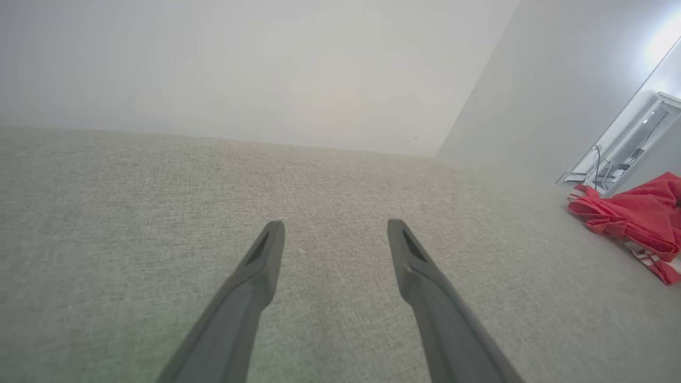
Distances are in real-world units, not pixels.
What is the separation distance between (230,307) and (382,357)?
0.094m

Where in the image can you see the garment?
(638, 217)

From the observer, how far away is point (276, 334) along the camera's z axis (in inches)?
4.83

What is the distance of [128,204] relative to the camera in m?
0.163

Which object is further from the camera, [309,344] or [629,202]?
[629,202]

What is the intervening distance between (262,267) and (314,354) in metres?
0.070

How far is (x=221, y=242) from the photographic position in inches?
6.11

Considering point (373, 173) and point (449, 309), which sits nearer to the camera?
point (449, 309)

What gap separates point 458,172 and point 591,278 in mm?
155

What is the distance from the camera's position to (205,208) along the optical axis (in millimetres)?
174

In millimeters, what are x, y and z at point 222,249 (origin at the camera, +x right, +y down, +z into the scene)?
(-68, 38, 151)

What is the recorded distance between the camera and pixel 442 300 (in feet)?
0.212

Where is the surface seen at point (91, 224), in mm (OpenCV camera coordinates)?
(-144, 24, 146)

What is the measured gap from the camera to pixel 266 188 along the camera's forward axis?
8.01 inches

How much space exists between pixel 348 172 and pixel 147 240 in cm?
16.4

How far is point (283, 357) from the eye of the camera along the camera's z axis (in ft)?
0.382

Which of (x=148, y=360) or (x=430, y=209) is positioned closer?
(x=148, y=360)

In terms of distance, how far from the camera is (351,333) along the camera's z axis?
131 millimetres
